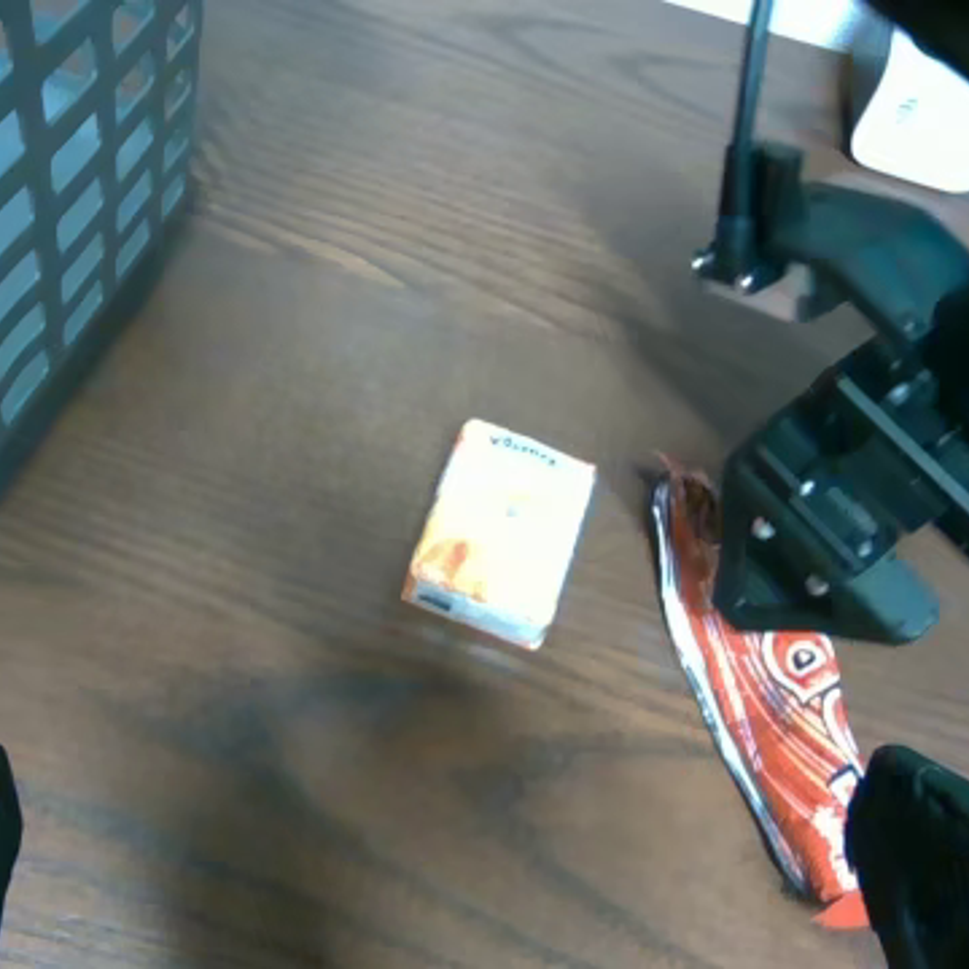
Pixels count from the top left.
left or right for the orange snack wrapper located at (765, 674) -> right
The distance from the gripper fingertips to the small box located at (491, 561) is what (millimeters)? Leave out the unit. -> 210
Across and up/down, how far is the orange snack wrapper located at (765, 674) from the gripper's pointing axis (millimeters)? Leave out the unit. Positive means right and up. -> [119, -123]
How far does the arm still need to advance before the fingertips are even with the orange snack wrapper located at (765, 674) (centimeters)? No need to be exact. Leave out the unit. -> 18
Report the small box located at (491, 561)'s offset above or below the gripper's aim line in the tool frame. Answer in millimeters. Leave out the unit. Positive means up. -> -85
